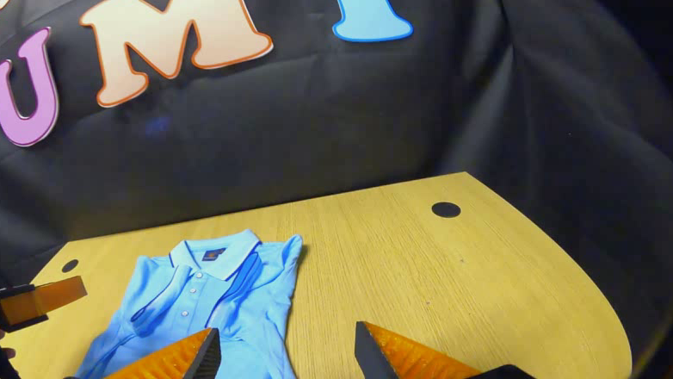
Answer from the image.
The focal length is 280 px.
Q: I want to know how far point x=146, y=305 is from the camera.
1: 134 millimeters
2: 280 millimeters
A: 2: 280 millimeters
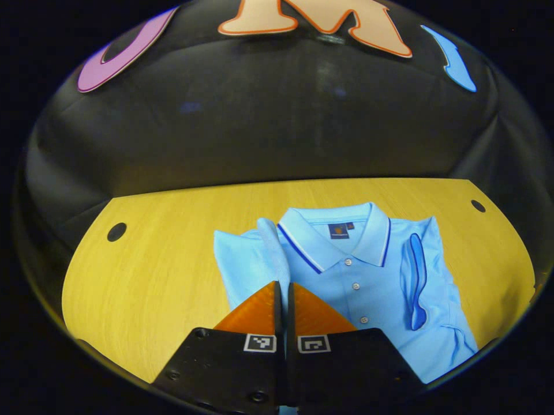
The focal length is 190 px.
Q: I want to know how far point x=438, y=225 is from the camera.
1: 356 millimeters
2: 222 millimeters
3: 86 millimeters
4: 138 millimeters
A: 2: 222 millimeters
